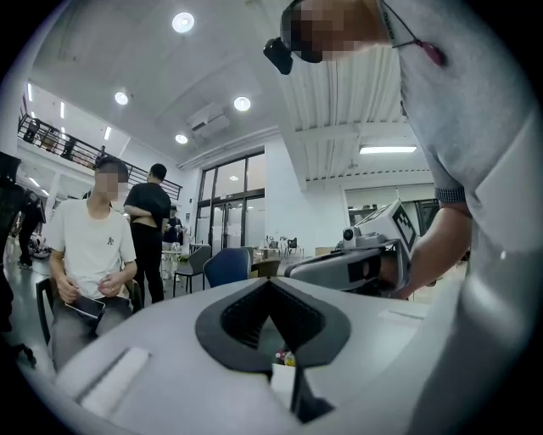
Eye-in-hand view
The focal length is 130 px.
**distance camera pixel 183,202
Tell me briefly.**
Pixel 183,202 has a depth from the camera of 5.28 metres.

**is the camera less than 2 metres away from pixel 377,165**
No.

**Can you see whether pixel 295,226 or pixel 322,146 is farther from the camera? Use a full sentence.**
In this photo, of pixel 295,226 and pixel 322,146, the more distant one is pixel 295,226.

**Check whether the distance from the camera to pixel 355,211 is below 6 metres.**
Yes.

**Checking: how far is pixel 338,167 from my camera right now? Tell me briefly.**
The camera's distance to pixel 338,167 comes out to 2.85 metres.

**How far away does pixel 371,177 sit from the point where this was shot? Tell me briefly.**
The camera is separated from pixel 371,177 by 3.05 metres.

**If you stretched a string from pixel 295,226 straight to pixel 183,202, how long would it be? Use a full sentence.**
Taking depth into account, pixel 295,226 and pixel 183,202 are 5.09 metres apart.

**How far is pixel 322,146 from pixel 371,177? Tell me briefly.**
As the crow flies, pixel 322,146 to pixel 371,177 is 2.11 metres.

